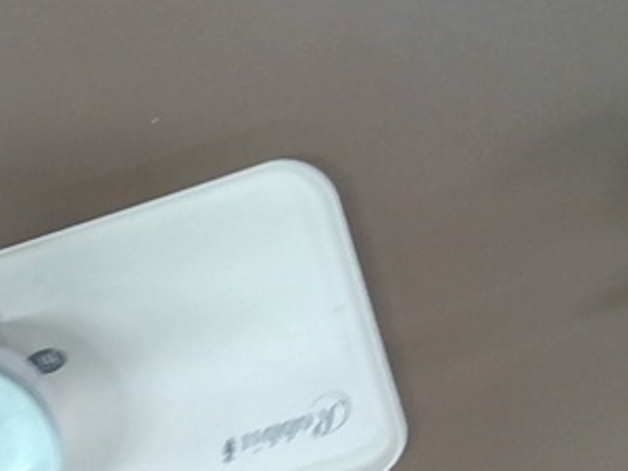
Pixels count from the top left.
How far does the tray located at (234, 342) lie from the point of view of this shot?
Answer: approx. 49.4 cm
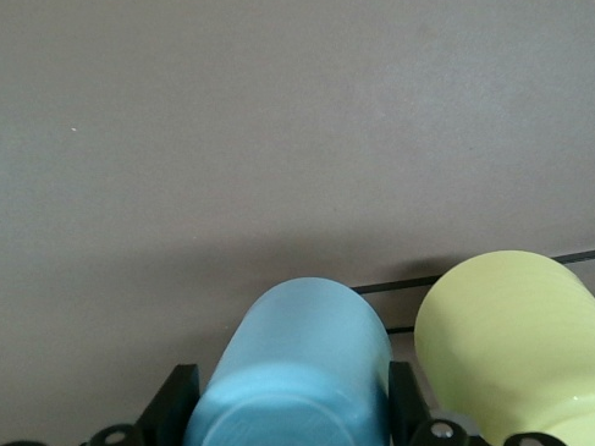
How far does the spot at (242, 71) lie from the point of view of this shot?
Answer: approx. 28.1 cm
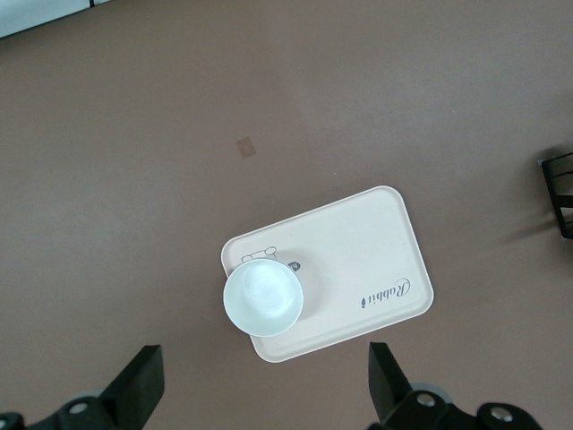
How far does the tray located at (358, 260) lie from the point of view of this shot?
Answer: approx. 56.0 cm
